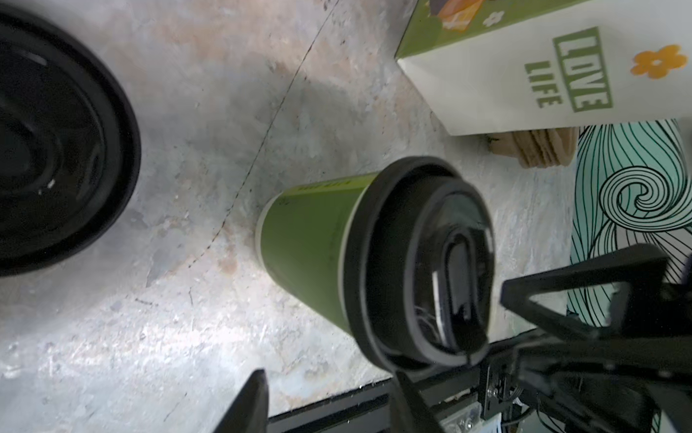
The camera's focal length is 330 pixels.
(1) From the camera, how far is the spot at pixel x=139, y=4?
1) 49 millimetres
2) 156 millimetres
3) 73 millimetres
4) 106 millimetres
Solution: 2)
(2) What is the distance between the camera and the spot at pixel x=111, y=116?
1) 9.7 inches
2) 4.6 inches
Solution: 2)
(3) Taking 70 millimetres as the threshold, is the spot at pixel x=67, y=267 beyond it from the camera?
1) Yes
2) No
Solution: 1)
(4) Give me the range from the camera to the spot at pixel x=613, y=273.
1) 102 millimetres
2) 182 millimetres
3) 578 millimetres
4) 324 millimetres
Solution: 2)
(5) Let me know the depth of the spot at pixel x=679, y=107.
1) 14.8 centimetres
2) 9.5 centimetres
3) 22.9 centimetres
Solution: 3)
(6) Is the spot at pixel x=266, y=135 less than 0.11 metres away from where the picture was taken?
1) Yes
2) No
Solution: 2)
